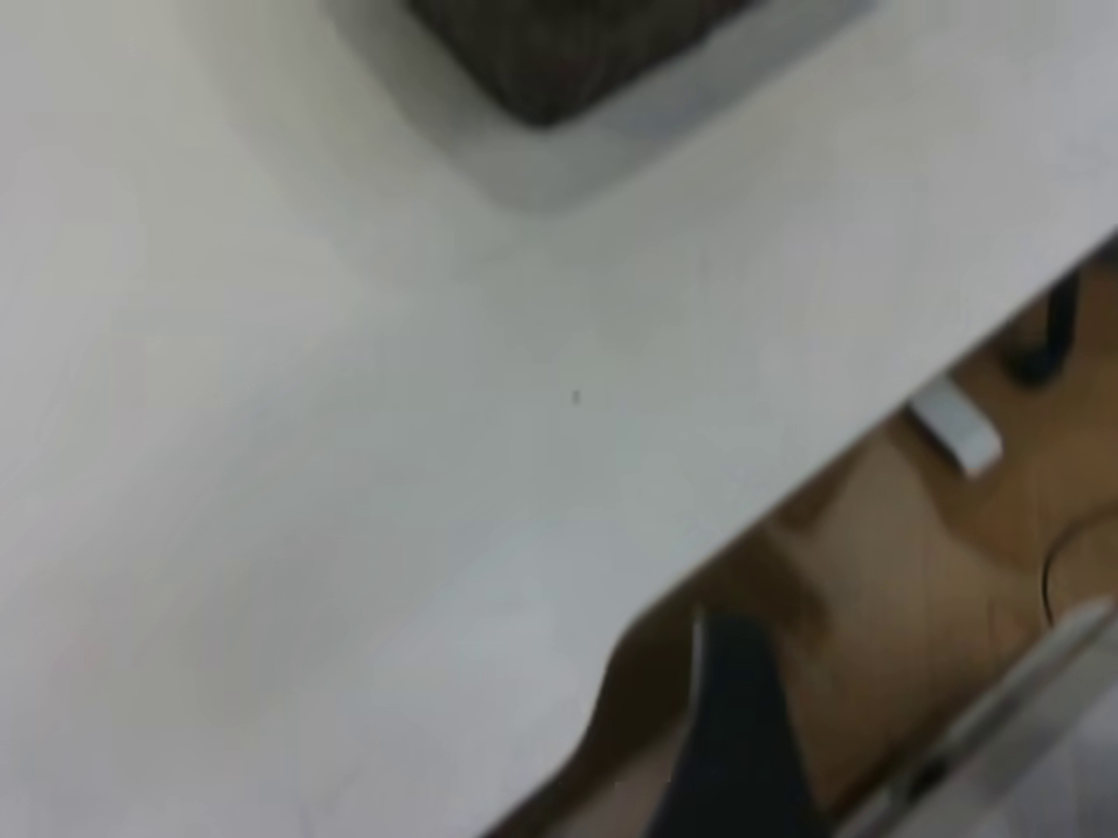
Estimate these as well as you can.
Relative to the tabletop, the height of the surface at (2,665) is 0.0in.
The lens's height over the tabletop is 16.7in.
